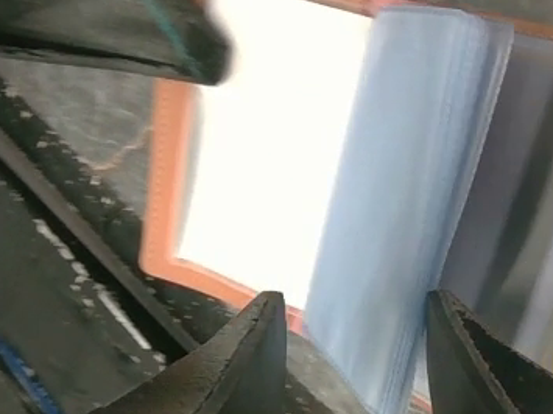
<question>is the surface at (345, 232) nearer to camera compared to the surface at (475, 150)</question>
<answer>No</answer>
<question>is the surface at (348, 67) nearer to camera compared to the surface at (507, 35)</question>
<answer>No</answer>
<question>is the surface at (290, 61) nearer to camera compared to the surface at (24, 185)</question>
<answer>Yes</answer>
